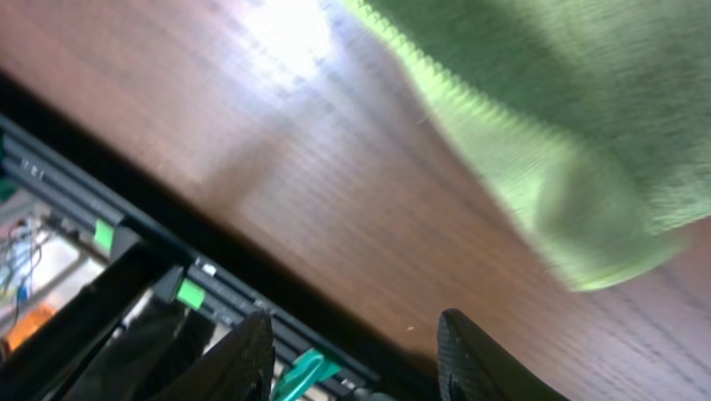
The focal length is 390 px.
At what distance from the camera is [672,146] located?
0.401 ft

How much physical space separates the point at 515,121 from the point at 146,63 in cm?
15.8

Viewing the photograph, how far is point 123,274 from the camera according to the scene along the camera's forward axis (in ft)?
0.663

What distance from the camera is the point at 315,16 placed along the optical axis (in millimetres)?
135

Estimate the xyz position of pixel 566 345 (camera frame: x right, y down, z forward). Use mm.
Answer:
(103, 71, 189)

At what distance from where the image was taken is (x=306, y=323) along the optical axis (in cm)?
22.3

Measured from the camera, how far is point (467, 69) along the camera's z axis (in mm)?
128

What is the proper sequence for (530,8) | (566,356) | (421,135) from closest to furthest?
(530,8), (421,135), (566,356)

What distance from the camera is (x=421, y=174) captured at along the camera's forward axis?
15.9 cm

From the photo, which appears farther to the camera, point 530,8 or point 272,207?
point 272,207

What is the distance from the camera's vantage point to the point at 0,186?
0.768 ft

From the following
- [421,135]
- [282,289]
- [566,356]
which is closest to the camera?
[421,135]

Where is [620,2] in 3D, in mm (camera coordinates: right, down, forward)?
(73, -54, 105)

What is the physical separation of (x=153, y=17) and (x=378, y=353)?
209 mm

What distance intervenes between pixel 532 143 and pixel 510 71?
26mm

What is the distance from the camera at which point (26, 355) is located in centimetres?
15.3

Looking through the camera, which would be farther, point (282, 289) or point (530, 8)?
point (282, 289)

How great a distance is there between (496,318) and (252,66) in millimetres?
164

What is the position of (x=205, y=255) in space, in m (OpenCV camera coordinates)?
(-0.084, 0.031, 0.215)

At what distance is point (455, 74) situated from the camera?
130mm

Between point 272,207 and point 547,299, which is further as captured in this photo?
point 272,207

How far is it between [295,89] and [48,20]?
12.7 centimetres

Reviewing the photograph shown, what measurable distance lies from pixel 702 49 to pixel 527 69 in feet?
0.143
